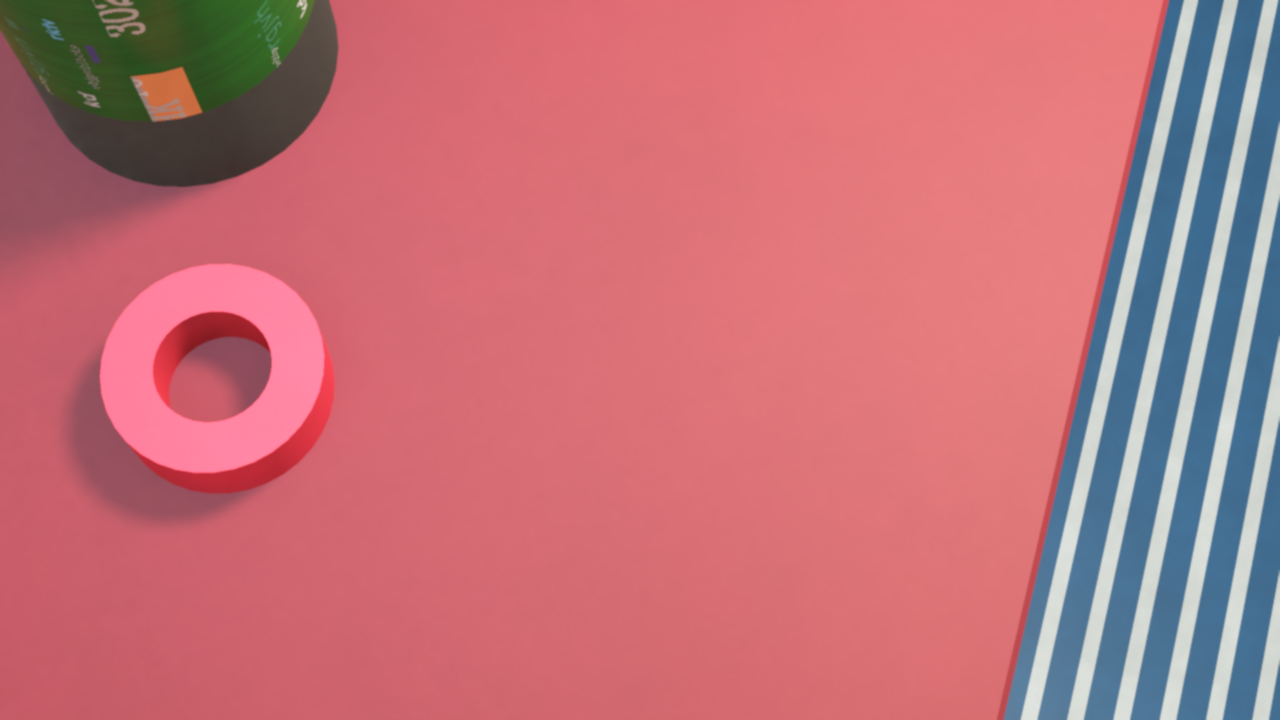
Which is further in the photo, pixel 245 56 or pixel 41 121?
pixel 41 121

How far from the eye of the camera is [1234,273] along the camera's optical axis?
157.4 cm

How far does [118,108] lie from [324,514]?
0.399ft

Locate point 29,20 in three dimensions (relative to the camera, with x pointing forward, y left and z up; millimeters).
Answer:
(468, 152, 84)

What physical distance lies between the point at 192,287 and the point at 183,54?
0.220 feet

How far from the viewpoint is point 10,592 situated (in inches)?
19.84

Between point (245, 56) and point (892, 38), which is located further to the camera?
point (892, 38)

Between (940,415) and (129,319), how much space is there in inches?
8.80

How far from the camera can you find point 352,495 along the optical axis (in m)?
0.514

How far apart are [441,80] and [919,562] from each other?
19.9cm

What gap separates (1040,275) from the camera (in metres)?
0.538

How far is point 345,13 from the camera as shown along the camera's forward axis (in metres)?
0.568

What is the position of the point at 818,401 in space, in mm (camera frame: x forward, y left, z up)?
(524, -50, -12)

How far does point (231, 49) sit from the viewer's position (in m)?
0.492

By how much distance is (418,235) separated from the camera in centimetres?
54.2

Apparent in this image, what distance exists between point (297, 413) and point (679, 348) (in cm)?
10.7

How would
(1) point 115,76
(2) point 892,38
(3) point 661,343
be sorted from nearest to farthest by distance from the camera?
(1) point 115,76 → (3) point 661,343 → (2) point 892,38

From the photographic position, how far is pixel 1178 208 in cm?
159.5

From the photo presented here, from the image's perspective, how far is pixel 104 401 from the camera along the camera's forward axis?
50.3cm

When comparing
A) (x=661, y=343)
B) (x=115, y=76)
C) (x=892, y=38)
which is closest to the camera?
(x=115, y=76)

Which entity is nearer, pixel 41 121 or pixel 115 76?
pixel 115 76

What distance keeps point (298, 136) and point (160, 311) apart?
0.072 metres

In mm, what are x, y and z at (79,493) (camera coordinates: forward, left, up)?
(514, 153, -36)
